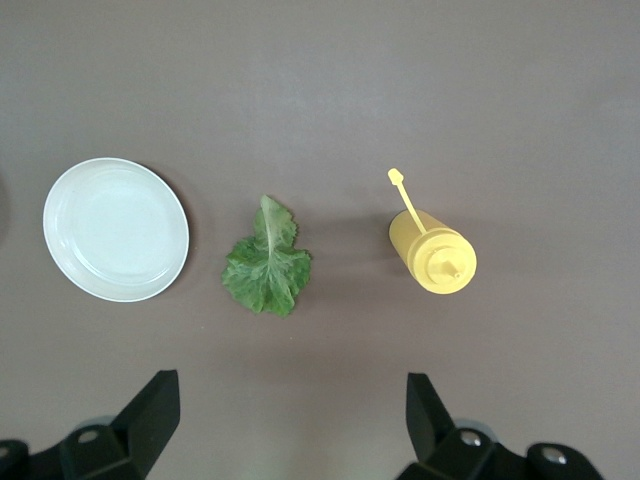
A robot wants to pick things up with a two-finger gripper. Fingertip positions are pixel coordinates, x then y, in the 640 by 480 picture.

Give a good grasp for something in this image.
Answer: [[395, 256], [482, 246]]

